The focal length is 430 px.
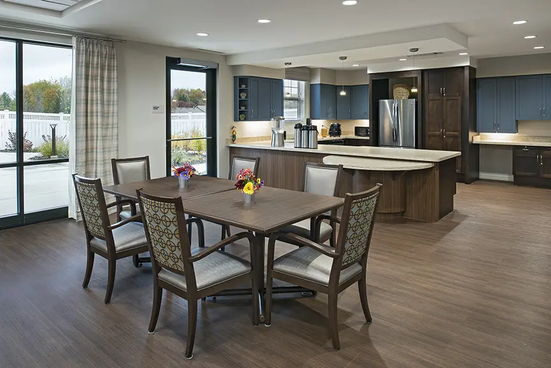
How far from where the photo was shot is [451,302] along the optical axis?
127 inches

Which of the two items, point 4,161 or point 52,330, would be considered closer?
point 52,330

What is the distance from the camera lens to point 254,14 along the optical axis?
15.8 feet

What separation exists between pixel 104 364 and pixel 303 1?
3.58 meters

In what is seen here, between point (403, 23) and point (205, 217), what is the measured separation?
12.3ft

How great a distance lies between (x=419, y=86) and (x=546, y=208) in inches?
139

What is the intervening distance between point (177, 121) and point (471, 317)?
5.57 meters

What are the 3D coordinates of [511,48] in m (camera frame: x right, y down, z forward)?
(4.13, -2.36, 7.56)

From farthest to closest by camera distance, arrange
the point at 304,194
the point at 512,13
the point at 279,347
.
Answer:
the point at 512,13 → the point at 304,194 → the point at 279,347

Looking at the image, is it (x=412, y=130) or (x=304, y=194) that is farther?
(x=412, y=130)

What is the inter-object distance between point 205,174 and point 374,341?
18.5 feet

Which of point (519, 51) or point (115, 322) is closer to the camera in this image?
point (115, 322)

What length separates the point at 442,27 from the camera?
529 centimetres

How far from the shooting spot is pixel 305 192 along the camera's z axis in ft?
12.8

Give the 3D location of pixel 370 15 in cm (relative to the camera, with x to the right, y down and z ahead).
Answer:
(106, -187, 481)

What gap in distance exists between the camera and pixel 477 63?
8773 millimetres

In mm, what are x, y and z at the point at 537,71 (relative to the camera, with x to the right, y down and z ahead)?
(5001, -2139, 8250)

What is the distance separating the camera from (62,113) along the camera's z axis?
582 centimetres

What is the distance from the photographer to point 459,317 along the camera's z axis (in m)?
2.99

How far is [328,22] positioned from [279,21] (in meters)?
0.59

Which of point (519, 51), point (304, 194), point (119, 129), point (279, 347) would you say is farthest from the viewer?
point (519, 51)

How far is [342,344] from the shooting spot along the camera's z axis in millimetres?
2646

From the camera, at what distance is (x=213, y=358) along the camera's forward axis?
2.50 m
